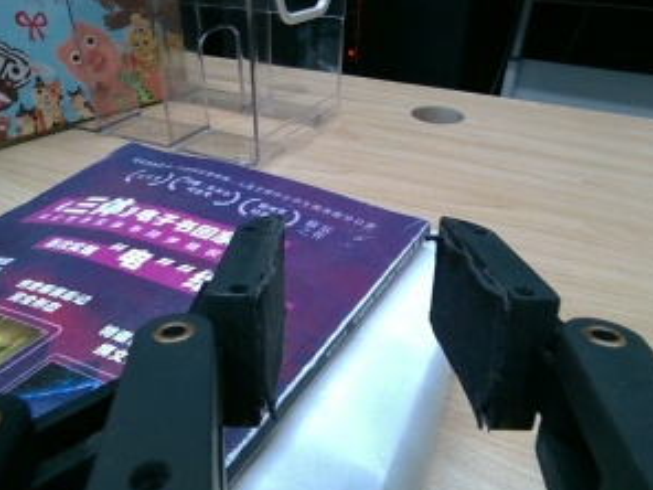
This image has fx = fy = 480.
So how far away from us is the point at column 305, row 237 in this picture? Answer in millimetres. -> The depth is 193 millimetres.
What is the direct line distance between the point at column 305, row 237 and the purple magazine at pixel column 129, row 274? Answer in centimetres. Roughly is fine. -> approx 7 centimetres
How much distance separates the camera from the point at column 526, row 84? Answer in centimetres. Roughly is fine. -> Around 176 centimetres.
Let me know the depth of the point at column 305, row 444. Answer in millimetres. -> The depth is 128 millimetres.
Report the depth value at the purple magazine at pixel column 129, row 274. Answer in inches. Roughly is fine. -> I'd say 7 inches.
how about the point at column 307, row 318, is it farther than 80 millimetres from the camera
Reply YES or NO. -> YES
